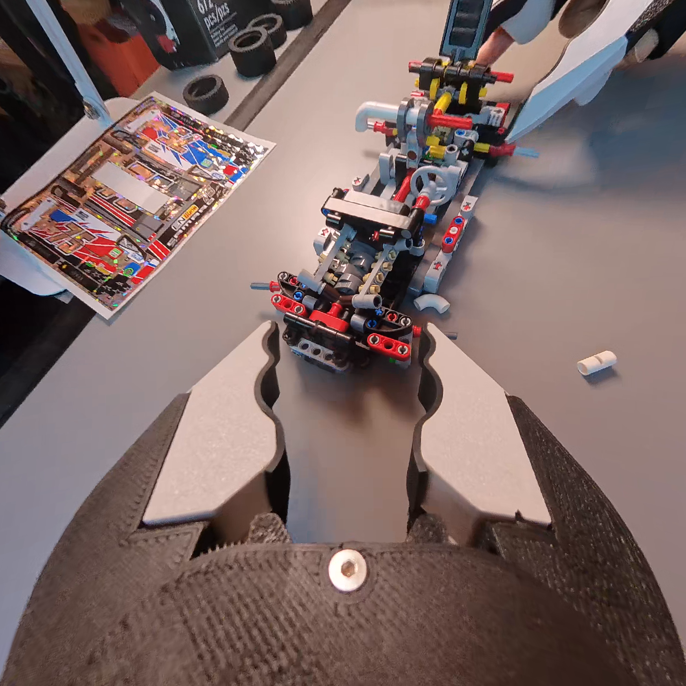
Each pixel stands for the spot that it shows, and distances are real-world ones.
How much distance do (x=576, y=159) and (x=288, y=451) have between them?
0.910 feet

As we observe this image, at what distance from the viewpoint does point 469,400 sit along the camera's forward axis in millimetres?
89

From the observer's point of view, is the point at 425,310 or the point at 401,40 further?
the point at 401,40

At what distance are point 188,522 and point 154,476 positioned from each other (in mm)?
15

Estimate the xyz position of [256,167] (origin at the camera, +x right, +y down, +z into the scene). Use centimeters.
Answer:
(-7.5, -15.2, 28.4)

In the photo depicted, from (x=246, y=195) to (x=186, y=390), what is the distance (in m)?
0.17

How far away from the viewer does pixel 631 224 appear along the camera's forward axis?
0.646ft

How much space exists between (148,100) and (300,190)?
0.21 m

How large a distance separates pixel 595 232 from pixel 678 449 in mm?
132

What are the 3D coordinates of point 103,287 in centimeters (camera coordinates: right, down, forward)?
(-18.6, -4.2, 25.3)

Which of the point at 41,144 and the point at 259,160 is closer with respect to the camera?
the point at 259,160

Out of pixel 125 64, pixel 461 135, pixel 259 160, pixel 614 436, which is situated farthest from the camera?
pixel 125 64

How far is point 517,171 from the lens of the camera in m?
0.23

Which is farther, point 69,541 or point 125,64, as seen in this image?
point 125,64

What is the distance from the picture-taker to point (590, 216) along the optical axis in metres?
0.20

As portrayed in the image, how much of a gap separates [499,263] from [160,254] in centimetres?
25.4

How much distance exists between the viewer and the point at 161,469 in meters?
0.07

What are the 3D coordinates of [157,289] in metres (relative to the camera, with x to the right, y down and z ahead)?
(-0.141, -0.040, 0.247)

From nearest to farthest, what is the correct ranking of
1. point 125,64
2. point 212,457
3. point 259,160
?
point 212,457 < point 259,160 < point 125,64

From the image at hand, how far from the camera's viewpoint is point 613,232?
0.20 meters

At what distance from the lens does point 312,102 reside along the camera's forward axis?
1.012 feet

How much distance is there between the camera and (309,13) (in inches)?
14.39

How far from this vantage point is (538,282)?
193 millimetres
